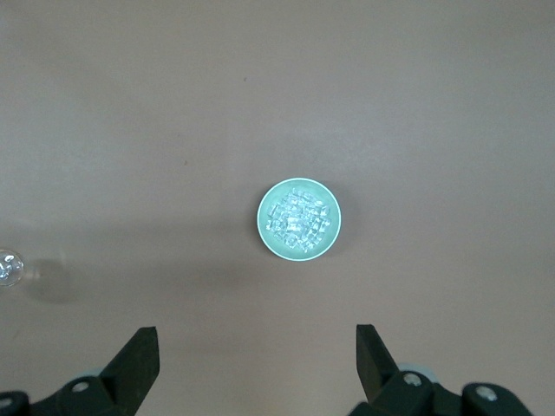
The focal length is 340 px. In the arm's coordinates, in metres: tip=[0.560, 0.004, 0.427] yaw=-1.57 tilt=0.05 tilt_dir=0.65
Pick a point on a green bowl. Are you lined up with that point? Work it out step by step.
Green bowl: pixel (307, 185)
Where the gripper would land: (278, 226)
Offset right in the image ~ 0.048 m
Offset up in the image ~ 0.069 m
Image right, in the arm's axes = (cos(yaw), sin(yaw)) = (cos(-1.57), sin(-1.57)) = (0.001, -1.000)
Image up, in the arm's axes = (-sin(yaw), cos(yaw)) = (1.000, 0.001)
Move = offset right * image right + offset up * image up = 0.048 * (0.001, -1.000) + 0.069 * (1.000, 0.001) = (0.069, -0.048) m
New position = tip + move = (0.560, 0.004) + (0.069, -0.048) = (0.629, -0.044) m
Distance to move = sqrt(0.069**2 + (-0.048)**2) = 0.084 m
Lined up (within 0.02 m)? 0.084 >= 0.02, so no
